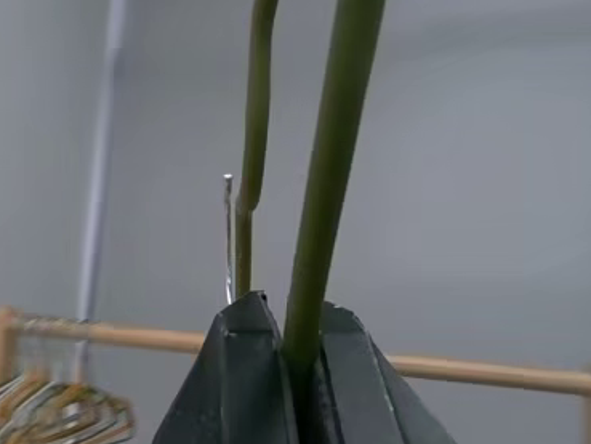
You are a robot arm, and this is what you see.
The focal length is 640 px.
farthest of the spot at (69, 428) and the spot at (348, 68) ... spot at (69, 428)
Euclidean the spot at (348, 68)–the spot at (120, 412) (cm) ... 90.6
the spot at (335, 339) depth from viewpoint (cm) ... 7.7
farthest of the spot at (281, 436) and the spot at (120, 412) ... spot at (120, 412)
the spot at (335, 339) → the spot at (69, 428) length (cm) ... 81.1
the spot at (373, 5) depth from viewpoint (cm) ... 6.4
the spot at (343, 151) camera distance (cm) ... 6.9
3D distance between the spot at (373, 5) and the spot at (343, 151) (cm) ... 1.4
